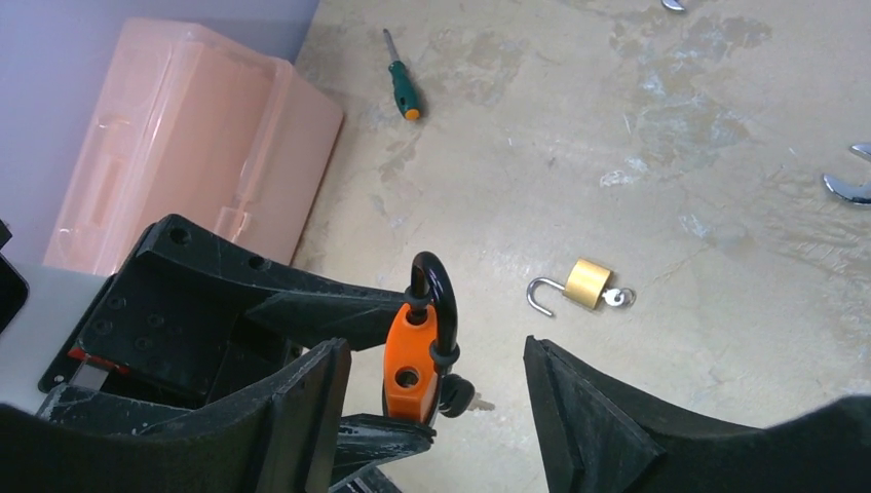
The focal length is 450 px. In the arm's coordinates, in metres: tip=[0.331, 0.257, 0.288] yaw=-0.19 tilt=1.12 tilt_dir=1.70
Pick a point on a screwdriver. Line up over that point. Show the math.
Screwdriver: pixel (404, 87)
Spot straight below the gripper: (457, 332)
Gap right in the picture: about -0.211 m
Gap up in the picture: about 0.294 m
Picture right, in the arm's axes = (cos(yaw), sin(yaw)) = (cos(-0.19), sin(-0.19)) = (0.982, -0.189)
Picture up, in the arm's axes = (-sin(yaw), cos(yaw)) = (0.189, 0.982)
Move = gap right * picture right + gap up * picture up = -0.211 * (0.982, -0.189) + 0.294 * (0.189, 0.982) = (-0.152, 0.329) m
New position = tip + move = (0.331, 0.257) + (-0.152, 0.329) = (0.179, 0.586) m
Distance to move = sqrt((-0.152)^2 + 0.329^2) = 0.362 m
Already lined up (within 0.02 m)? 0.362 >= 0.02, so no
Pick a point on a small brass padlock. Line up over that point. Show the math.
Small brass padlock: pixel (584, 290)
Spot straight below the gripper: (457, 332)
Gap right in the picture: about -0.023 m (as if seen from straight overhead; perspective puts the point's pixel right of the landing spot)
Gap up in the picture: about 0.044 m
Picture right, in the arm's axes = (cos(yaw), sin(yaw)) = (cos(-0.19), sin(-0.19)) = (0.982, -0.189)
Picture up, in the arm's axes = (-sin(yaw), cos(yaw)) = (0.189, 0.982)
Move = gap right * picture right + gap up * picture up = -0.023 * (0.982, -0.189) + 0.044 * (0.189, 0.982) = (-0.014, 0.048) m
New position = tip + move = (0.331, 0.257) + (-0.014, 0.048) = (0.317, 0.305) m
Distance to move = sqrt((-0.014)^2 + 0.048^2) = 0.050 m
Already lined up (within 0.02 m)? 0.050 >= 0.02, so no
